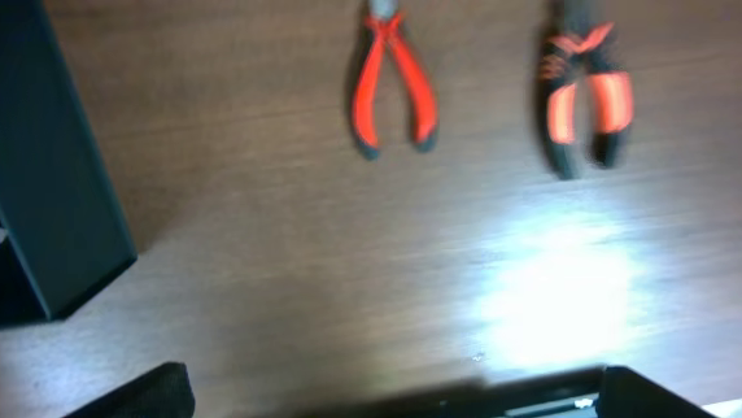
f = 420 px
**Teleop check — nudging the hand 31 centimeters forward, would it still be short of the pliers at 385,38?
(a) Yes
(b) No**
(b) No

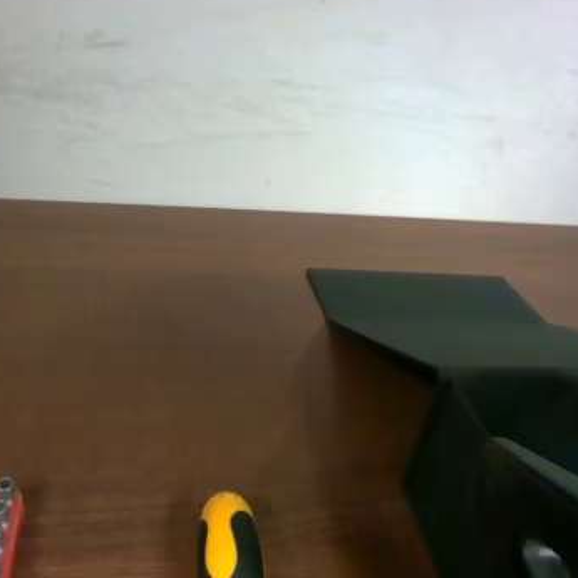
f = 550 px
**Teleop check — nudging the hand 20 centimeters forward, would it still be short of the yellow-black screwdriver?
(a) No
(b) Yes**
(a) No

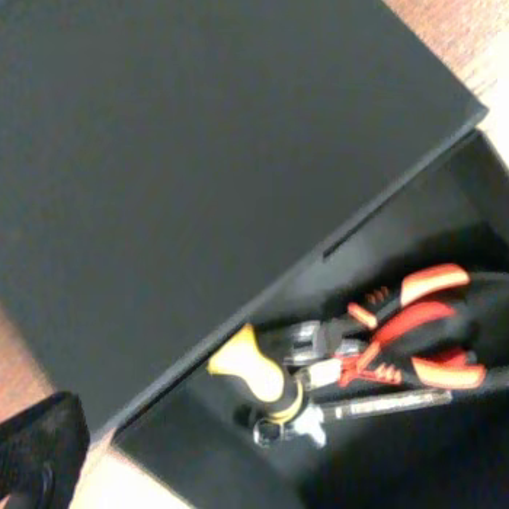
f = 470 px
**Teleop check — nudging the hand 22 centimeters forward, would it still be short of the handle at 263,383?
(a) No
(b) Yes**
(a) No

